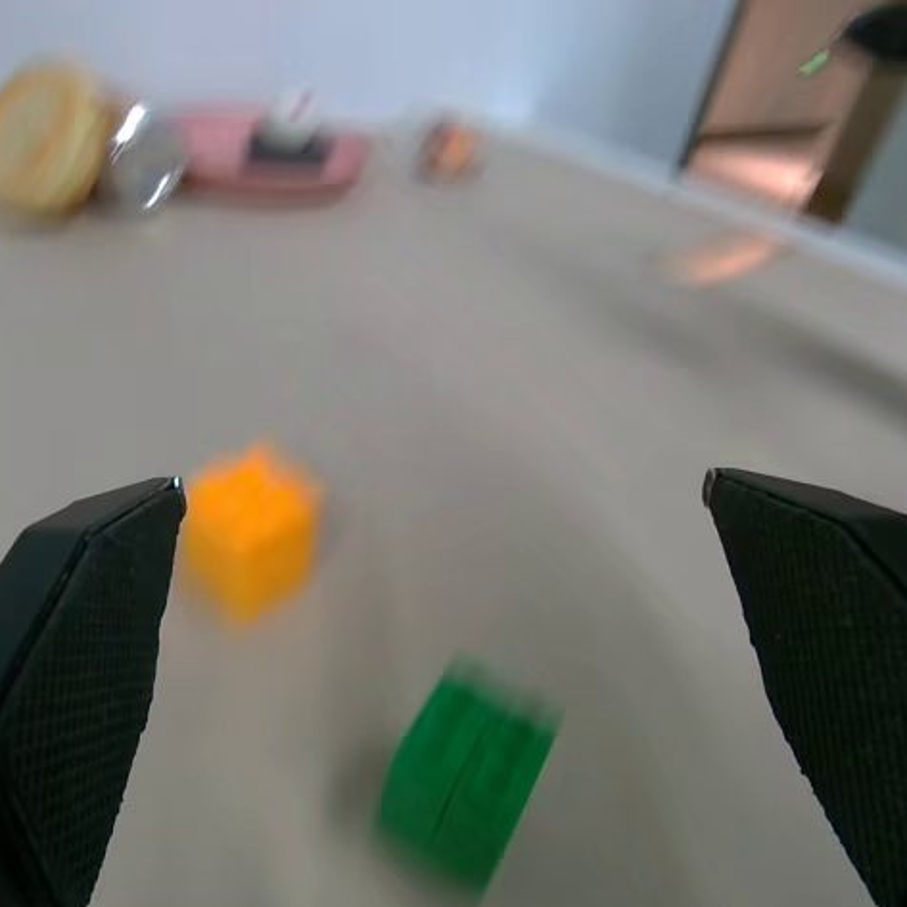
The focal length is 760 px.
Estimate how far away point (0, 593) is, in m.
0.07
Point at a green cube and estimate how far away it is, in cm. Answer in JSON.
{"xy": [472, 752], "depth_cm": 16.8}
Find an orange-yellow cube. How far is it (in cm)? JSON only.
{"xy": [252, 516], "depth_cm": 22.7}
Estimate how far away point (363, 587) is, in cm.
25.3
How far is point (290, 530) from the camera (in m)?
0.23
